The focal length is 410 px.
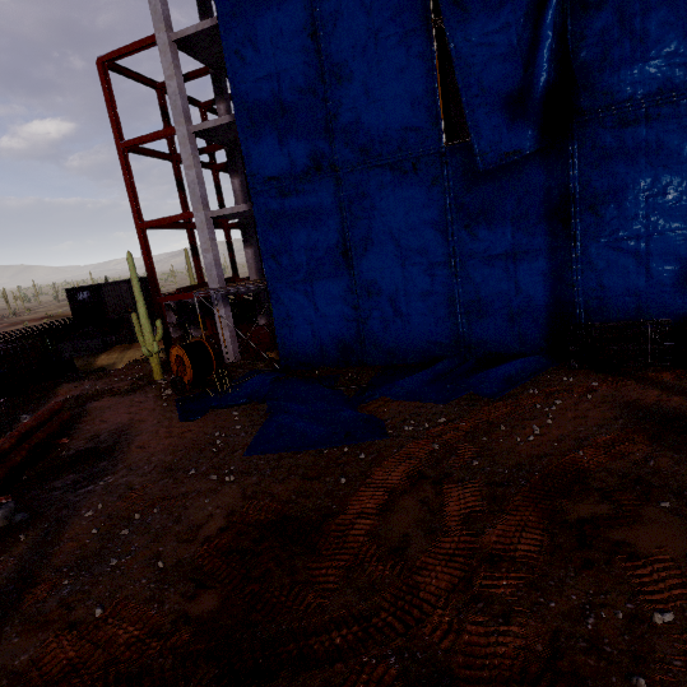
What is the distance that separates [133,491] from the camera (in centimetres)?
1020

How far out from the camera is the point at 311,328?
58.2 feet

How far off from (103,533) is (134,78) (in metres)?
23.2

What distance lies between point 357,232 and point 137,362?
17.0 m

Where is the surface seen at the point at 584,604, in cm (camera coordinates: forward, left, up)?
(557, -320, -346)

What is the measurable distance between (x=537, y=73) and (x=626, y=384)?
9877 mm

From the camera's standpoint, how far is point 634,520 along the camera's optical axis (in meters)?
6.84

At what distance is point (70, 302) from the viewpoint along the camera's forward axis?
1202 inches

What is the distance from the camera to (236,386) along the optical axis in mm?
17125

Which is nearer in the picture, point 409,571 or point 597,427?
point 409,571

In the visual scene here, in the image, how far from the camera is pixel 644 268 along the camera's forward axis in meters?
13.4

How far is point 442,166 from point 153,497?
1369 cm

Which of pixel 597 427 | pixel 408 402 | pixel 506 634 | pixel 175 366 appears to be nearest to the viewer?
pixel 506 634

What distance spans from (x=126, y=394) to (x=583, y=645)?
18439 millimetres

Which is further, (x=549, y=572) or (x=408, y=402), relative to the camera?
(x=408, y=402)

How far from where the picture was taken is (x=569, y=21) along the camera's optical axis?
1224 cm

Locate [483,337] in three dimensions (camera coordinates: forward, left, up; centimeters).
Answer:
(1562, -537, 28)

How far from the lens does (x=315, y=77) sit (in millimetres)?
14937

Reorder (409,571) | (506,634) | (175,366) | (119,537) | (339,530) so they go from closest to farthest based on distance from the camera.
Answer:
(506,634) → (409,571) → (339,530) → (119,537) → (175,366)

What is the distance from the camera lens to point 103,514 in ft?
31.1

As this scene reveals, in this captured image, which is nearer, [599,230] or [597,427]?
[597,427]

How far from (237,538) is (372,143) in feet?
44.5

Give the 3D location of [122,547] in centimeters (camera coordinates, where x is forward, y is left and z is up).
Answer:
(826, 437, -402)
